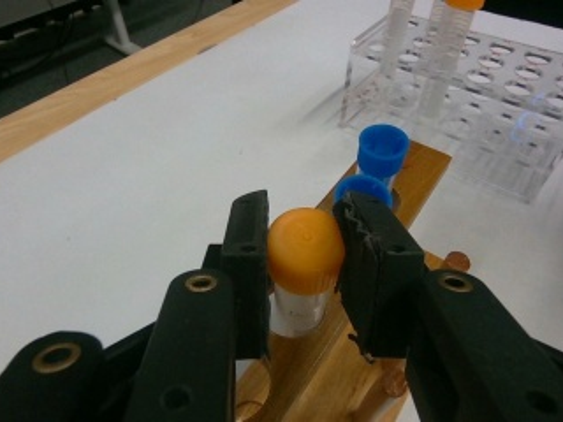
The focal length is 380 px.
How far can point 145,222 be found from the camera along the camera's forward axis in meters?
0.26

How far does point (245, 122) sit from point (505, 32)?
33.1 centimetres

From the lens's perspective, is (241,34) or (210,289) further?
(241,34)

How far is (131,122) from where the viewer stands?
0.34 m

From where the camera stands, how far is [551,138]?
23.7 centimetres

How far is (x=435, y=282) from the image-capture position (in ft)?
0.23

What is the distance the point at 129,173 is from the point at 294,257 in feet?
0.81

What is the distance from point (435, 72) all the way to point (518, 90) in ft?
0.17

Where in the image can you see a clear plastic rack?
(504,97)

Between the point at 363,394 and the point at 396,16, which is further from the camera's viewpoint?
the point at 396,16

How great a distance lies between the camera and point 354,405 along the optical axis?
0.566 ft

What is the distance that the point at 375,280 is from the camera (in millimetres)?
73

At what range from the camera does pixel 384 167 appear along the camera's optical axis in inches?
5.05

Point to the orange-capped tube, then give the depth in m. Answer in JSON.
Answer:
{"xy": [301, 264], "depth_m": 0.082}

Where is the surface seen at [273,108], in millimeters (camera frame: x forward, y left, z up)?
(350, 8, 94)

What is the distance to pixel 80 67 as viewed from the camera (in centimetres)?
159.0

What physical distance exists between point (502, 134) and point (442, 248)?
8.6cm

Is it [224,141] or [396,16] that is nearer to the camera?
[396,16]

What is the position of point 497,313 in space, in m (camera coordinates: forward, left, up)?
(0.061, -0.034, -0.016)
